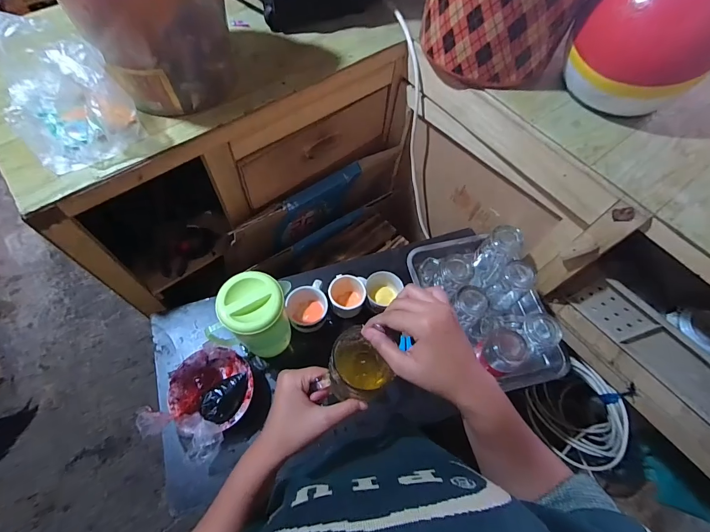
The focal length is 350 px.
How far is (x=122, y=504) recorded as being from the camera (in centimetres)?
123.9

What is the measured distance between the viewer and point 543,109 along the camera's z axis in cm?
71.9

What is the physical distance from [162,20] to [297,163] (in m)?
0.35

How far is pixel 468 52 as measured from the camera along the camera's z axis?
0.66 meters

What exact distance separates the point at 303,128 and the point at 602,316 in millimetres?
808

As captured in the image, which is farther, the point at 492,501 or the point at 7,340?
the point at 7,340

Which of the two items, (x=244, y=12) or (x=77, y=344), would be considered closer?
(x=244, y=12)

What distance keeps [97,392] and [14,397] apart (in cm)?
32.2

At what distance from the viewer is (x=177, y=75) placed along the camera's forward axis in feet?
1.90

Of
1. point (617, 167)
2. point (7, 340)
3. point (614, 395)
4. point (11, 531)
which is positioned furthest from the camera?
point (7, 340)

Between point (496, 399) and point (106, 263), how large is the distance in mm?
721

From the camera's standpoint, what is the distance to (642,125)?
2.390 feet

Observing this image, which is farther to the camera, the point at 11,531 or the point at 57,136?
the point at 11,531

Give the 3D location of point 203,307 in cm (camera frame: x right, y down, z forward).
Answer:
(-34.3, 9.4, 77.3)

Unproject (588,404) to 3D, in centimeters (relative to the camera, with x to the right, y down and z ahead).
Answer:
(82.7, 49.8, 126.4)

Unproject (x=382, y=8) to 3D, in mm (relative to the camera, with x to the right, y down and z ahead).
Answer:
(59, -565, 797)

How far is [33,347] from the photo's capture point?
145.8 cm

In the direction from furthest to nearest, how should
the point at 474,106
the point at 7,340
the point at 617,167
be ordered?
the point at 7,340
the point at 474,106
the point at 617,167

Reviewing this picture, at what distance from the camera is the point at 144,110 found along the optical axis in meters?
0.61

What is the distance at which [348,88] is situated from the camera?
2.482 ft

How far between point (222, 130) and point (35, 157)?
0.30m

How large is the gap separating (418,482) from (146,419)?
0.49 meters

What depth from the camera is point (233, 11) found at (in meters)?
0.80
